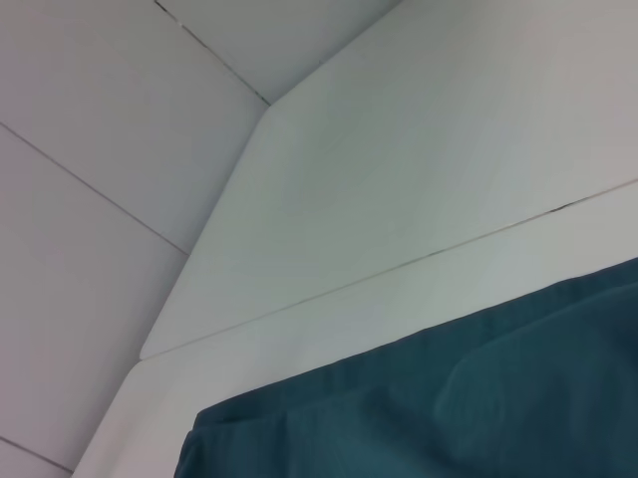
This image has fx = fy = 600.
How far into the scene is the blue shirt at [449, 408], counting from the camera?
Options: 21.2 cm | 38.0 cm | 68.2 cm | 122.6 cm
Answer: 38.0 cm
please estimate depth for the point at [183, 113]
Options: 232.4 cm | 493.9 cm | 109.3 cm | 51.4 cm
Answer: 109.3 cm
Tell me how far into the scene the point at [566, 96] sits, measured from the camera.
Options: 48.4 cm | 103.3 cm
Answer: 48.4 cm
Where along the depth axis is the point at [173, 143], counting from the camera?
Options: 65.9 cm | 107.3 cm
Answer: 107.3 cm
